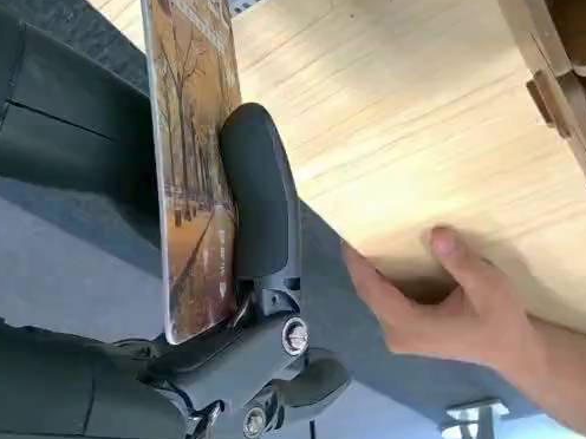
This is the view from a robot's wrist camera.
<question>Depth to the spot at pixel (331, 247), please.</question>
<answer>1.75 metres</answer>
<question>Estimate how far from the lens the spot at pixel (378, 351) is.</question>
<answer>2.48 metres</answer>
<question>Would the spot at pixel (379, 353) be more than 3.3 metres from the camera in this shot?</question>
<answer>No</answer>
